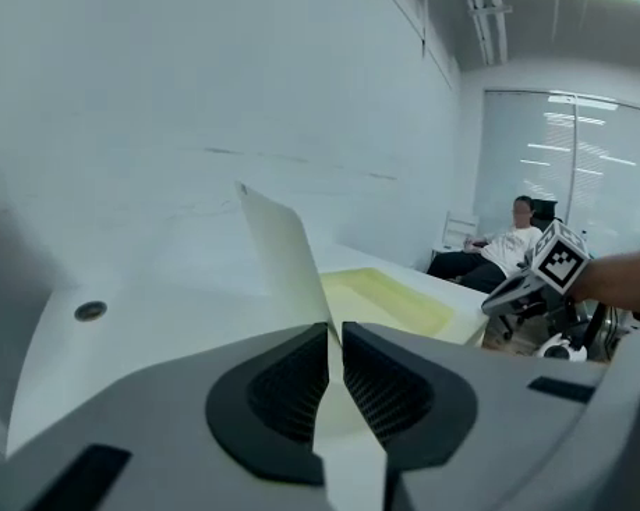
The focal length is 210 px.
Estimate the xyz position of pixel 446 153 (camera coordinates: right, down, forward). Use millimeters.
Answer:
(1280, -995, 1740)

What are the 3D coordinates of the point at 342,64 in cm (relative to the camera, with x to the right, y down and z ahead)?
(7.6, -72.1, 60.0)

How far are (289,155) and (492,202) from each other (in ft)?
8.10

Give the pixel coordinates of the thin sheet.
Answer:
(280,262)

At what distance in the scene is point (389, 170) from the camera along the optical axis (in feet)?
3.43

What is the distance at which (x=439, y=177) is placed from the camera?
5.635 feet

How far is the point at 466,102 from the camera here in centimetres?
176.8

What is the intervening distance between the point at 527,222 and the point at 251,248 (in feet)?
6.83

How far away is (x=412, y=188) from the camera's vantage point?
131.1 centimetres

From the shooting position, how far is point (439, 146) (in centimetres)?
154.7

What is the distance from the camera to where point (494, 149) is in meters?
1.75

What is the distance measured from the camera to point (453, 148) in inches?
75.02

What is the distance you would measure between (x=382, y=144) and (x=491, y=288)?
1.28 m

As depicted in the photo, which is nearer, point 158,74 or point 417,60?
point 158,74

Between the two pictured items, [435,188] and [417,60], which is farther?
[435,188]

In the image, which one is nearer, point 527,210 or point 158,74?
point 158,74

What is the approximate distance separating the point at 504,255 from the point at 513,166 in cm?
122.5

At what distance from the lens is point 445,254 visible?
1.70 m
